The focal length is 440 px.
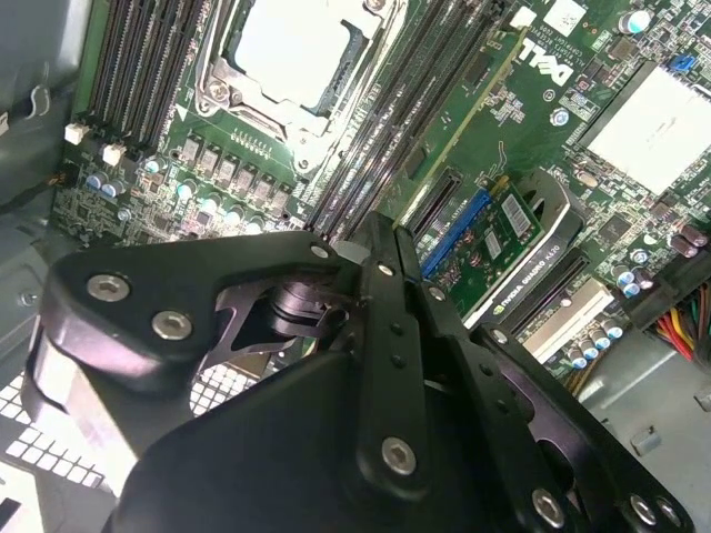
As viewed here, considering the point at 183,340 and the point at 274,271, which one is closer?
the point at 183,340

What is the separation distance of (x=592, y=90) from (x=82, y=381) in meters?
0.22

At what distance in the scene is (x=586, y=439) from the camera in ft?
0.32

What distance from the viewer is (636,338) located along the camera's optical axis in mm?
246

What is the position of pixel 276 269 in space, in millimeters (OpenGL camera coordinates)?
(-18, -1, -102)

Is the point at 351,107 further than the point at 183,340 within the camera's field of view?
Yes

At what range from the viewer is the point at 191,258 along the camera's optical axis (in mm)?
90

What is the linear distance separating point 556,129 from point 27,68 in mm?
240

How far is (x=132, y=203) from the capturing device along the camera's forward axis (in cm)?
25.0

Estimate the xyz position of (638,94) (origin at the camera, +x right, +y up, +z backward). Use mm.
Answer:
(119, 71, -183)

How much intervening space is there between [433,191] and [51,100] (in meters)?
0.19

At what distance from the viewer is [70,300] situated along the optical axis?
2.66 inches

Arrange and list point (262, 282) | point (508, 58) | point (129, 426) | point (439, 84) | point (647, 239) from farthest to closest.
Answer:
point (647, 239)
point (439, 84)
point (508, 58)
point (262, 282)
point (129, 426)

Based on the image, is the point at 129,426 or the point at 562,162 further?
the point at 562,162

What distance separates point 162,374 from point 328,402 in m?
0.03

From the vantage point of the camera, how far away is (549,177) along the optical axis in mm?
176

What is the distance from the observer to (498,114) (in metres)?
0.20

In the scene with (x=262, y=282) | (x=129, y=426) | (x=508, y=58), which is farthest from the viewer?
(x=508, y=58)

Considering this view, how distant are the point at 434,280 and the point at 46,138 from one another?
21.1cm

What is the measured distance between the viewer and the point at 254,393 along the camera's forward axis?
0.07m

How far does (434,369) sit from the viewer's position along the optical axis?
106 millimetres

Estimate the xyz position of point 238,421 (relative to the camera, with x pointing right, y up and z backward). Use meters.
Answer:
(-0.017, -0.024, -0.066)
